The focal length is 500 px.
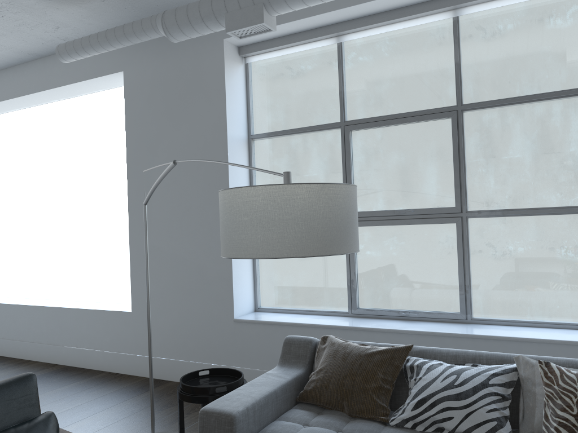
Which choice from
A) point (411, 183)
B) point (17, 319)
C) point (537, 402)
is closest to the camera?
point (537, 402)

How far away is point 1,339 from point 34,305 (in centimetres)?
69

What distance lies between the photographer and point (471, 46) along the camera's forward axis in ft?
63.2

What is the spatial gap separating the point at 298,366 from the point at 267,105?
14168mm

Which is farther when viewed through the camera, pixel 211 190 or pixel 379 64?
pixel 379 64

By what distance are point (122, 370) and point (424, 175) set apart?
51.4 feet

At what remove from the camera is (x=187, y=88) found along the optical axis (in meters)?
4.38

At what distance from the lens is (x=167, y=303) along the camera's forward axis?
4.50 m

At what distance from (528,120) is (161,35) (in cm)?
1836

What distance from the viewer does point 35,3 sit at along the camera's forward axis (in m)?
4.04

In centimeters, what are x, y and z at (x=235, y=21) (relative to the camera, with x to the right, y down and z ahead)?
(-36, -129, 331)

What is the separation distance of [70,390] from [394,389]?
9.94ft

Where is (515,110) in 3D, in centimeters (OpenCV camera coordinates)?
(852, -401, 1887)

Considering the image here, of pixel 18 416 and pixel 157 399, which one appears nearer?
pixel 18 416

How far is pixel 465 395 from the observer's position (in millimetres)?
2223

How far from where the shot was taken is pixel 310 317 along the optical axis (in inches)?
159

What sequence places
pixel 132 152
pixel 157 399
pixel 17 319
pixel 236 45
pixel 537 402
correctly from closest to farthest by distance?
1. pixel 537 402
2. pixel 157 399
3. pixel 236 45
4. pixel 132 152
5. pixel 17 319

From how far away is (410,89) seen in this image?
62.0 feet

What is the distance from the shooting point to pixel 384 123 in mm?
3872

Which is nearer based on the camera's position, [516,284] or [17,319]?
[17,319]

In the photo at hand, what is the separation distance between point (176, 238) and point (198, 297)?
563mm

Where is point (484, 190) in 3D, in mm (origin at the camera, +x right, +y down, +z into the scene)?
(7382, -994, 18948)

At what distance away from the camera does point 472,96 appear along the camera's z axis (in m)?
18.4
